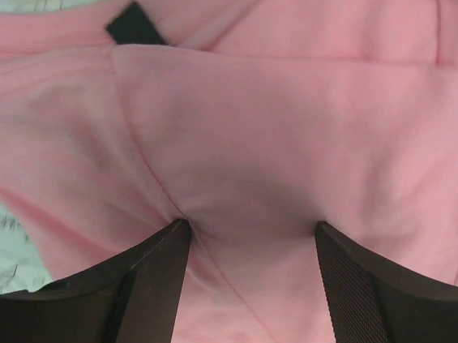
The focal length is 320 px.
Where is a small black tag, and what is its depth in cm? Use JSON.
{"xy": [132, 27], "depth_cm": 11.5}
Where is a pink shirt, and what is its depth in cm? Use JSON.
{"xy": [359, 111], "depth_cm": 12.7}
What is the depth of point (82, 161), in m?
0.133
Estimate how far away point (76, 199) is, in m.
0.139
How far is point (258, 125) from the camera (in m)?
0.128
